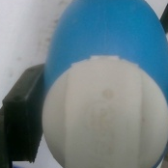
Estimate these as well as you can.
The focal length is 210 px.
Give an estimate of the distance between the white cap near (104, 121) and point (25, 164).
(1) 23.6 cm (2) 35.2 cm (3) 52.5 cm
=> (2)
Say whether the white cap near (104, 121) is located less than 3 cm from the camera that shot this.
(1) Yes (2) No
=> (2)
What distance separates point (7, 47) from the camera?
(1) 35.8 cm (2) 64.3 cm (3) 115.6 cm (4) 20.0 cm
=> (1)
